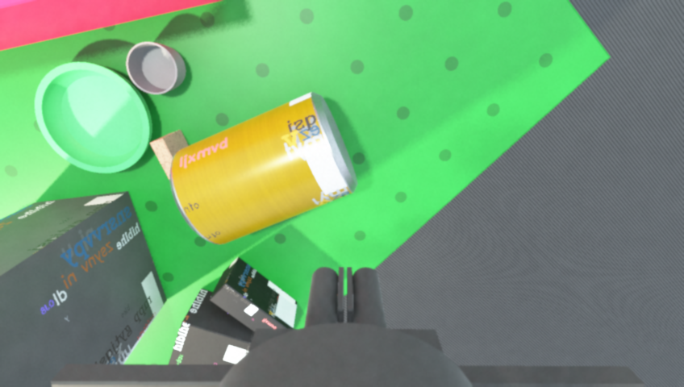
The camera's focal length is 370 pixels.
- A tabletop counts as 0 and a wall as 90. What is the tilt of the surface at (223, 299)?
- 0 deg
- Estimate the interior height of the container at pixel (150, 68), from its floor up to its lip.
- 1.6 centimetres
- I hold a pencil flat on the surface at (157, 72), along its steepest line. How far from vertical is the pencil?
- 90 deg
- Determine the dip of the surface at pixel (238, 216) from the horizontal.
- 21 deg
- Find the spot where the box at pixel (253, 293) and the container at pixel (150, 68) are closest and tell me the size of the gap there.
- 14.7 centimetres
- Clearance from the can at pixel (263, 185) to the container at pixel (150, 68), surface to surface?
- 4.0 centimetres
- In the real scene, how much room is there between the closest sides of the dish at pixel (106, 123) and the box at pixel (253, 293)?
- 11.2 centimetres
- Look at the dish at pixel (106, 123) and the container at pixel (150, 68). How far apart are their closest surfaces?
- 0.5 centimetres
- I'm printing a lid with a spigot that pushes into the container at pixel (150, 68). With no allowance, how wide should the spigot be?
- 3.2 centimetres
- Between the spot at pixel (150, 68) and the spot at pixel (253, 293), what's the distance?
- 19.0 centimetres
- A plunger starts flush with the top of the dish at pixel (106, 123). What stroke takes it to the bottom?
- 1.3 centimetres
